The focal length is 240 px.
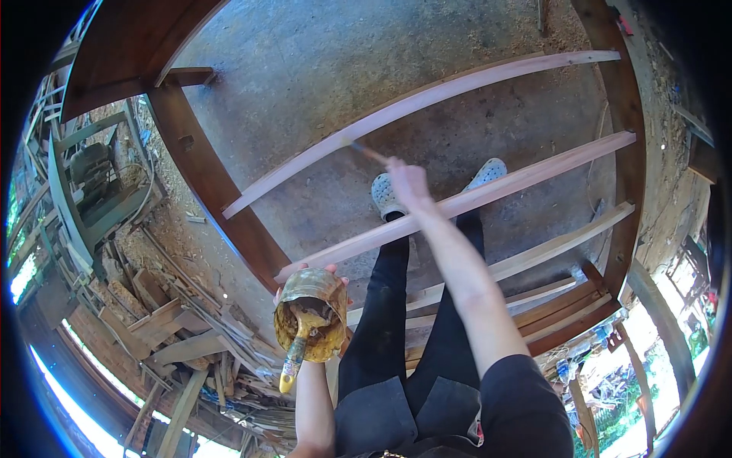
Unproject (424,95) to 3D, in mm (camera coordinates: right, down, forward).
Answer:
(140, -343, 483)

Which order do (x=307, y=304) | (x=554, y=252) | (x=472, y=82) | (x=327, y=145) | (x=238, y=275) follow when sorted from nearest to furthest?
(x=307, y=304)
(x=472, y=82)
(x=327, y=145)
(x=554, y=252)
(x=238, y=275)

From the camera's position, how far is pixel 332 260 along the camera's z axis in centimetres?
79.7

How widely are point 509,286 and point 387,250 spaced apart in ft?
3.137

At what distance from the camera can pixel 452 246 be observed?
40.3cm

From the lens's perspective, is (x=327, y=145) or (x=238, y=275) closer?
(x=327, y=145)

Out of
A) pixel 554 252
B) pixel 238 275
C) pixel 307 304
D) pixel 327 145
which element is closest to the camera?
pixel 307 304

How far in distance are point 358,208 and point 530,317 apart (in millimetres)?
1162

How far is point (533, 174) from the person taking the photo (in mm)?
556

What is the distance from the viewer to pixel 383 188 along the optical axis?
3.110 feet

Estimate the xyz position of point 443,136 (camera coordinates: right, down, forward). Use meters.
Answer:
(0.313, -0.409, 0.862)

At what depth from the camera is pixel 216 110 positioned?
86.0 centimetres

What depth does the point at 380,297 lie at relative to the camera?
0.666 meters

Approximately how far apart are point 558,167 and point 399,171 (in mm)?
533

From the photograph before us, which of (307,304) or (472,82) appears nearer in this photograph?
(307,304)

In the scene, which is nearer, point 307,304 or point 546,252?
point 307,304

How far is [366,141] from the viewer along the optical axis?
0.938 meters

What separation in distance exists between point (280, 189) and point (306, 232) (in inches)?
10.34

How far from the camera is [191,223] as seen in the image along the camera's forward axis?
4.040ft

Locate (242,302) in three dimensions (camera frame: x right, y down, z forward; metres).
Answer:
(-0.966, 0.510, 1.584)

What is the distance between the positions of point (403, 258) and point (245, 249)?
59.4 cm

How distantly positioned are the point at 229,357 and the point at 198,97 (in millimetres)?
2575

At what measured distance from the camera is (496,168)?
0.802 meters
